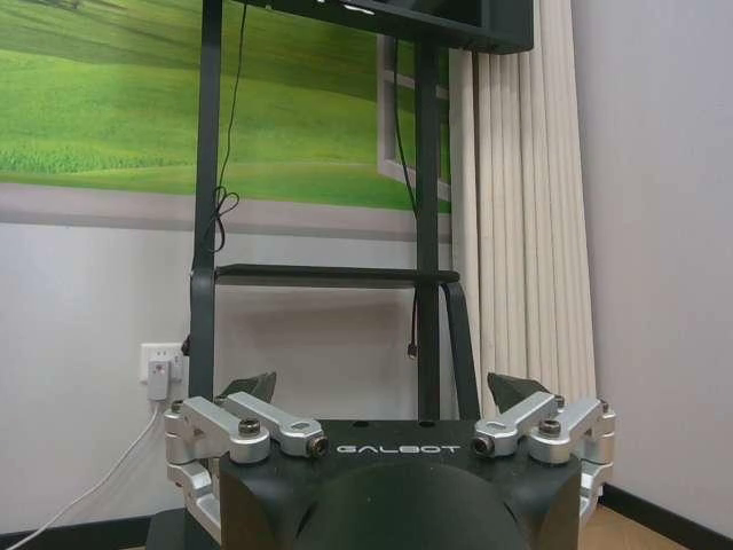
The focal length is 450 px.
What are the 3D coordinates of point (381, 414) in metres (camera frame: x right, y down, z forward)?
(0.057, 0.346, 1.145)

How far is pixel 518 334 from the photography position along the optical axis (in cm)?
111.8

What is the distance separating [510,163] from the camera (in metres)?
1.152

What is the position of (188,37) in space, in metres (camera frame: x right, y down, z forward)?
(-0.409, -0.579, 1.060)

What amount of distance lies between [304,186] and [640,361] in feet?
3.070

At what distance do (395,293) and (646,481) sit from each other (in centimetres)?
75.6

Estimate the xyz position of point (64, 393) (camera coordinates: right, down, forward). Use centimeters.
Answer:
(-62.7, 24.3, 94.5)

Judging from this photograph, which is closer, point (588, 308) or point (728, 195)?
point (728, 195)

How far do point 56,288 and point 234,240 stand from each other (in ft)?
1.263

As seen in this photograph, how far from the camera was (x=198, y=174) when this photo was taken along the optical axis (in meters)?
0.920

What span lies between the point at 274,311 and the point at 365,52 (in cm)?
73.2

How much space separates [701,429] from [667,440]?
8.7 cm

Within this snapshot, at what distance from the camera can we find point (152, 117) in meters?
1.027

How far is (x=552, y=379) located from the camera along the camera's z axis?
3.706 ft

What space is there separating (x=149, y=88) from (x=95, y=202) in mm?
291

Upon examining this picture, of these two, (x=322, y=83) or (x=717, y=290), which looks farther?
(x=322, y=83)

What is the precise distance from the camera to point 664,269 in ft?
3.373

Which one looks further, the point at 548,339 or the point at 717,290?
the point at 548,339

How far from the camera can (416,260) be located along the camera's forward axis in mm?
1124

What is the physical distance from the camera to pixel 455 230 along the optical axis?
3.877 feet

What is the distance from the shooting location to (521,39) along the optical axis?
1076mm
